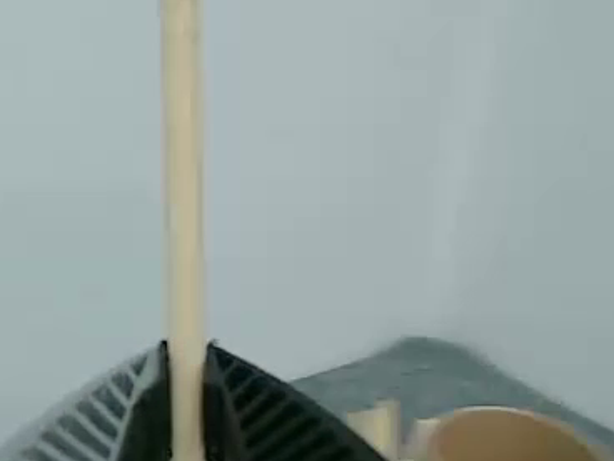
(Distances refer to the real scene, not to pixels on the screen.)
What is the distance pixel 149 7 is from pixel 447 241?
43.7 centimetres

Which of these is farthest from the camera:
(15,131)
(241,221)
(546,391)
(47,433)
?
(546,391)

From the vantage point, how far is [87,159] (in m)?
0.480

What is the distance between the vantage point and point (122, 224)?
50.7 centimetres

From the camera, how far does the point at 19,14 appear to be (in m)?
0.435

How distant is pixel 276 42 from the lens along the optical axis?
570 millimetres

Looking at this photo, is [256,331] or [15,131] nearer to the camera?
[15,131]

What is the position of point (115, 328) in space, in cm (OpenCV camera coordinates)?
(-13.6, 7.0, 52.8)

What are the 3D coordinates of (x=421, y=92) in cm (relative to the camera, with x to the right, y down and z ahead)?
(10.5, -12.7, 71.1)

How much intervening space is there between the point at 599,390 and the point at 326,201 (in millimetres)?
304

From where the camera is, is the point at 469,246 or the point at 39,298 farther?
the point at 469,246

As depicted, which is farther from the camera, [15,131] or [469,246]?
[469,246]

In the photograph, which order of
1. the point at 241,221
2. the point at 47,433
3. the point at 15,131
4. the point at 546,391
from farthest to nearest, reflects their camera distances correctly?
the point at 546,391
the point at 241,221
the point at 15,131
the point at 47,433

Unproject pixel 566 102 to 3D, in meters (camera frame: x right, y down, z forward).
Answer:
(0.233, -0.115, 0.709)

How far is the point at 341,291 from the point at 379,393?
0.102m

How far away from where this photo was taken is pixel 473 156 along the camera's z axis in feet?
2.563

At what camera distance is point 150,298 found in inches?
21.40

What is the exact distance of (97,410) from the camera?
103 mm

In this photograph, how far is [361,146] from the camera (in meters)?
0.673

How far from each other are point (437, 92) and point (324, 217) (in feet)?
0.562

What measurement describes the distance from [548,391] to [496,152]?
23.6 cm

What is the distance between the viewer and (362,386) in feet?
2.383

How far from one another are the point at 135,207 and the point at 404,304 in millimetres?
363
